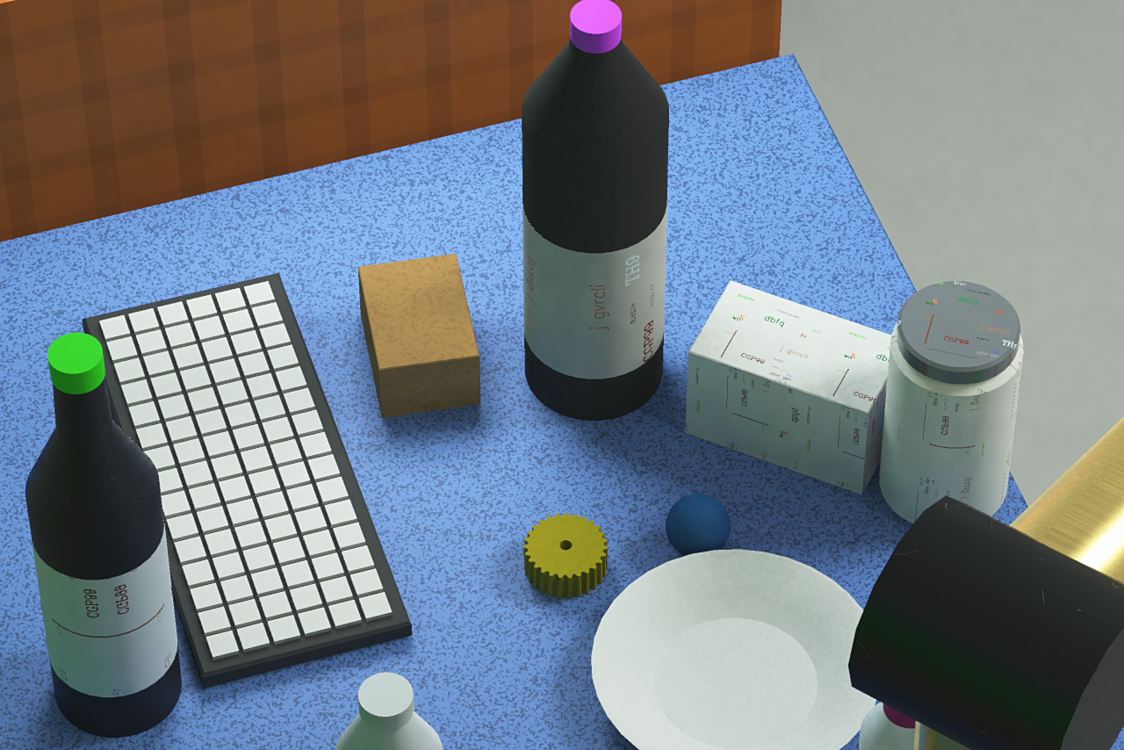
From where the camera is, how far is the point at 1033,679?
193.8 centimetres

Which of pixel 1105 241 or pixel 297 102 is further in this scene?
pixel 1105 241

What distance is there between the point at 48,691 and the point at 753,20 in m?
0.730

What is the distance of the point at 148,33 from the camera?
2821 mm

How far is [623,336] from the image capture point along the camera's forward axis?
2.686 meters

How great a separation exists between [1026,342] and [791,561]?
1.242 m

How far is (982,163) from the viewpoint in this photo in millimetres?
3983

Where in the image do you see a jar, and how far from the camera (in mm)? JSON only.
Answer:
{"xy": [951, 399], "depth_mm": 2581}

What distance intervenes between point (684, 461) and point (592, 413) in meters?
0.067

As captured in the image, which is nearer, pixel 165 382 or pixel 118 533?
pixel 118 533

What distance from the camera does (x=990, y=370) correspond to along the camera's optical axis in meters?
2.572

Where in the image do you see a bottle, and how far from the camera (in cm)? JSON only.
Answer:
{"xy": [101, 558], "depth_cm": 245.2}

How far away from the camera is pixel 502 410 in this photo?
2.746 m

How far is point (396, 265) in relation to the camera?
2764 mm

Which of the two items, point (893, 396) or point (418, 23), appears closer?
point (893, 396)

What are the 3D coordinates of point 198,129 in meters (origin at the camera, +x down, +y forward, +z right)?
(-0.163, 2.899, -0.242)

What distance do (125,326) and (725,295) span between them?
0.385 m

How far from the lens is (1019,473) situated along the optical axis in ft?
12.273

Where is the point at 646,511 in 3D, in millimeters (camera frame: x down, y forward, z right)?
(84, 2692, 52)
